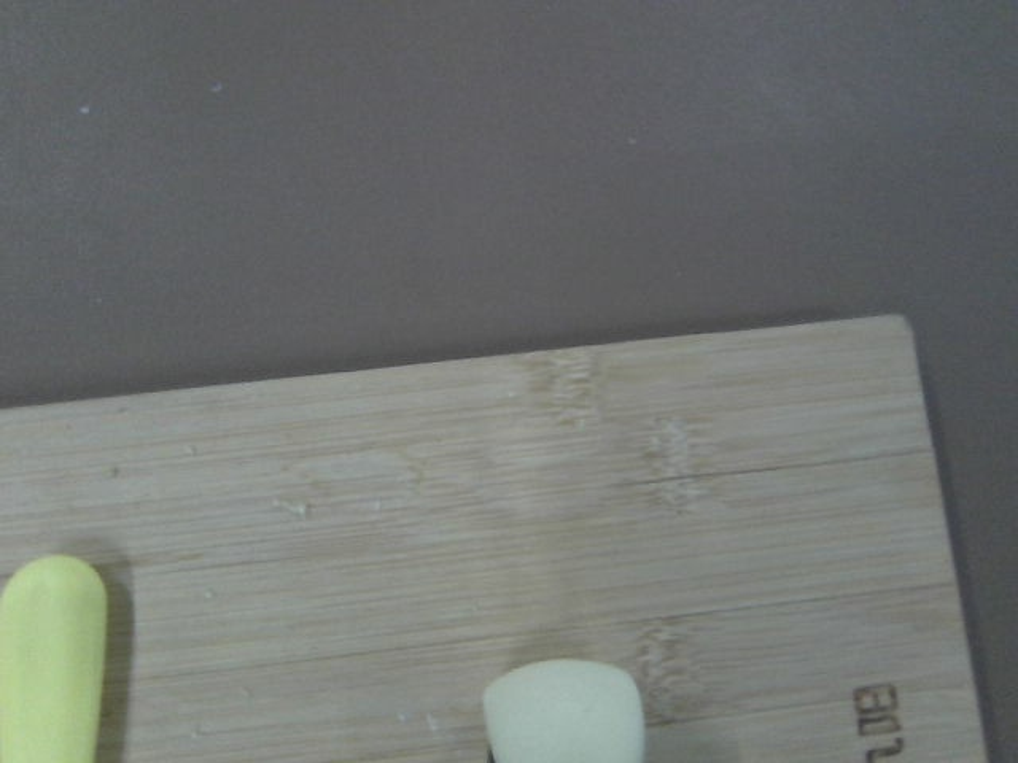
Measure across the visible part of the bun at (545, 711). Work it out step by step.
Real size: about 3.2 cm
Endpoints: (484, 711), (643, 711)
Size in pixels = 643 - 484 = 159 px
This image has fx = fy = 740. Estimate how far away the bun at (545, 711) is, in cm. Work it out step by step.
Distance from the camera = focal length * real size / size in pixels = 740 * 3.2 / 159 = 14.9 cm
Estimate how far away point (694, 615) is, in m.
0.169
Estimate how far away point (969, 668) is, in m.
0.169
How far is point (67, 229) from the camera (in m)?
0.197
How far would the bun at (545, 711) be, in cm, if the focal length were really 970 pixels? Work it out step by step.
Distance from the camera = focal length * real size / size in pixels = 970 * 3.2 / 159 = 19.5 cm
